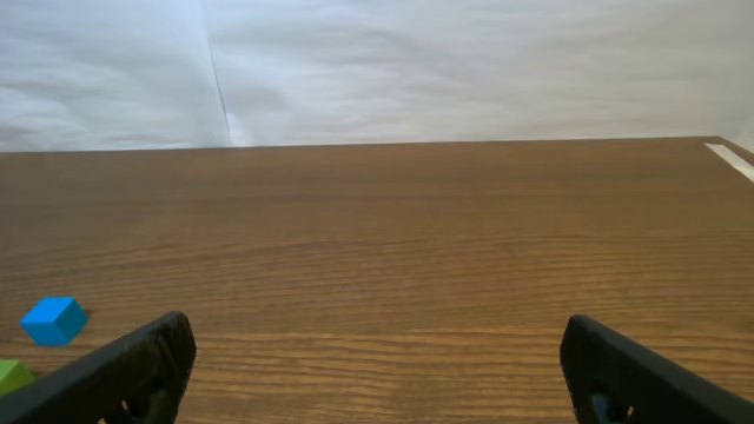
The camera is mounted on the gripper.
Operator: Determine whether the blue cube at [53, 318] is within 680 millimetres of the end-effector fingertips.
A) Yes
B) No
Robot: A) Yes
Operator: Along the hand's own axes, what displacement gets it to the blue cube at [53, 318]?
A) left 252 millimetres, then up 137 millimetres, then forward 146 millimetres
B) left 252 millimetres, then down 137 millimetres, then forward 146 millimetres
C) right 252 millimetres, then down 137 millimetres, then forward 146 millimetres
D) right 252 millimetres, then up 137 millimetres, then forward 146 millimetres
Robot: B) left 252 millimetres, then down 137 millimetres, then forward 146 millimetres
